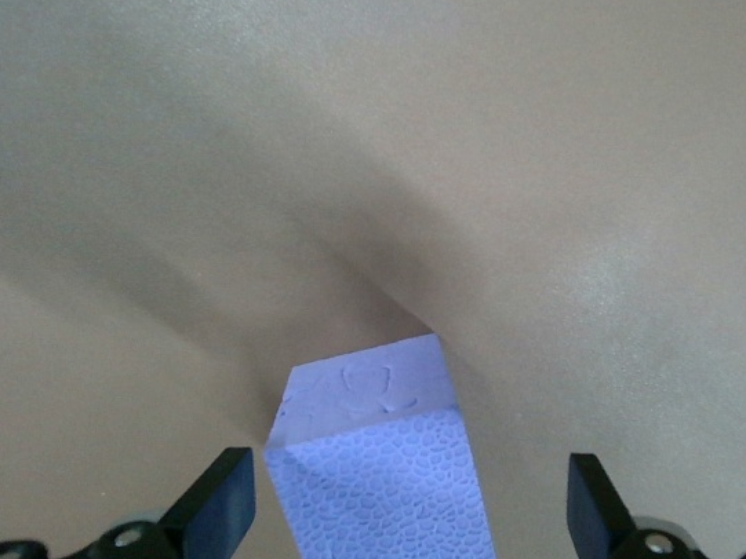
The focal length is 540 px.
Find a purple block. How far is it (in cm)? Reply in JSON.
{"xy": [368, 456], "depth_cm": 15.8}
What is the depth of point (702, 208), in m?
0.215
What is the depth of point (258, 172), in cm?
19.4
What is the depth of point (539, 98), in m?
0.198
